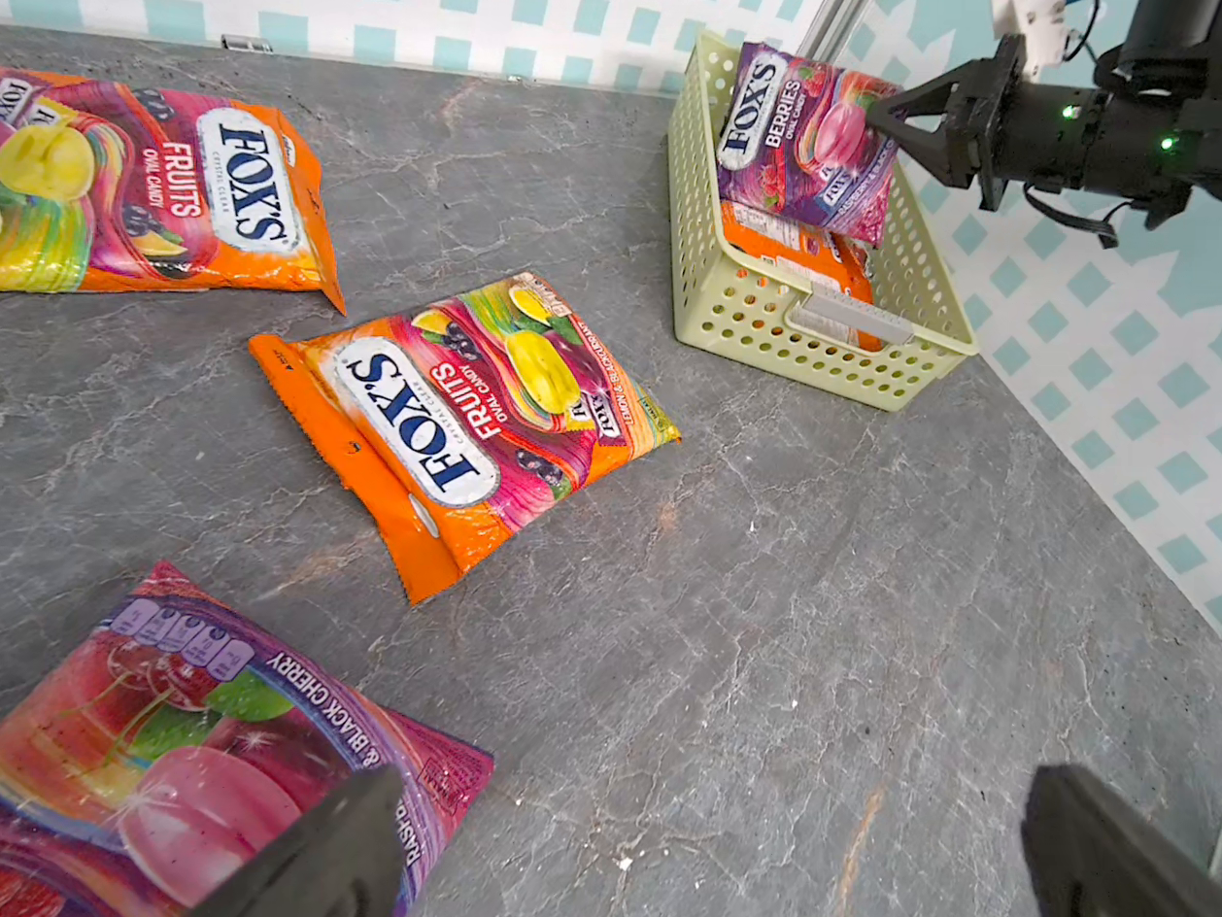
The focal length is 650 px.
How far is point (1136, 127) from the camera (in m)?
0.388
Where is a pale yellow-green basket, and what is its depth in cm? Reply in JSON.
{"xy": [739, 294], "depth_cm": 40.2}
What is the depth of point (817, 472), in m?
0.438
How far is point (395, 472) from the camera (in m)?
0.286
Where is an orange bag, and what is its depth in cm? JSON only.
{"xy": [467, 407], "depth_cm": 31.9}
